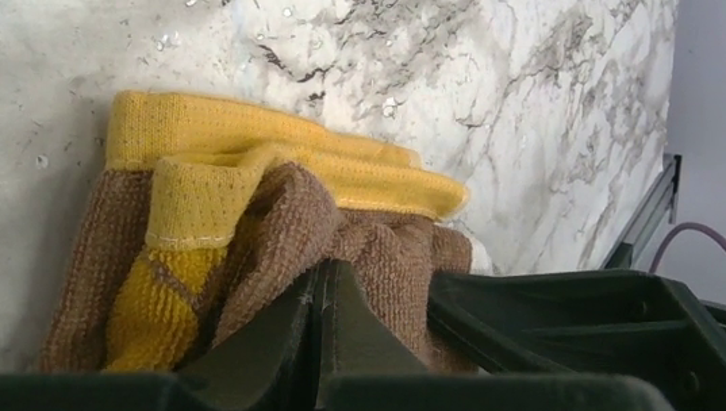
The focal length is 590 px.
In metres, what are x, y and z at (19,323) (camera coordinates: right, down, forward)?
(-0.066, 0.023, 0.110)

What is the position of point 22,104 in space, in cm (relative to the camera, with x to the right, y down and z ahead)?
(-6.2, -1.8, 10.4)

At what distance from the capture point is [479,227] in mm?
279

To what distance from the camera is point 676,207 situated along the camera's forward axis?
0.724 m

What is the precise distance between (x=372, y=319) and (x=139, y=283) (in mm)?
44

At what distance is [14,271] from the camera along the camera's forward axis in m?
0.107

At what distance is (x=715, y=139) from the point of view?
665 mm

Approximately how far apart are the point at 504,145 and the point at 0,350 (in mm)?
233

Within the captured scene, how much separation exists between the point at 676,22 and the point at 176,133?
0.647m

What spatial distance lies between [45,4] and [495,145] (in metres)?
0.213

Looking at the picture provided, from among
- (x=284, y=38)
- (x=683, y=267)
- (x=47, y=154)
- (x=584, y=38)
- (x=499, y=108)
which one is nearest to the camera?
(x=47, y=154)

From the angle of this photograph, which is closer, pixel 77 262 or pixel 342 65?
pixel 77 262

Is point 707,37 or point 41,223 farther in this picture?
point 707,37

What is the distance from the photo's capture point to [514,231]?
31.8cm

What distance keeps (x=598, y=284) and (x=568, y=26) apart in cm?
19.9

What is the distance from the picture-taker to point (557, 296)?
186 mm

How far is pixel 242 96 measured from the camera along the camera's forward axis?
0.479ft

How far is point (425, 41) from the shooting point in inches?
8.33

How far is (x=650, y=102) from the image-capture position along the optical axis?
556 mm

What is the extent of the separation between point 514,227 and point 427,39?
140mm

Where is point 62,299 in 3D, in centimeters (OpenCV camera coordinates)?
(-5.8, 1.8, 11.1)

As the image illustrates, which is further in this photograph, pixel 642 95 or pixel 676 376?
pixel 642 95

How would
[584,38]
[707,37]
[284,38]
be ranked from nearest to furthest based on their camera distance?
[284,38] → [584,38] → [707,37]
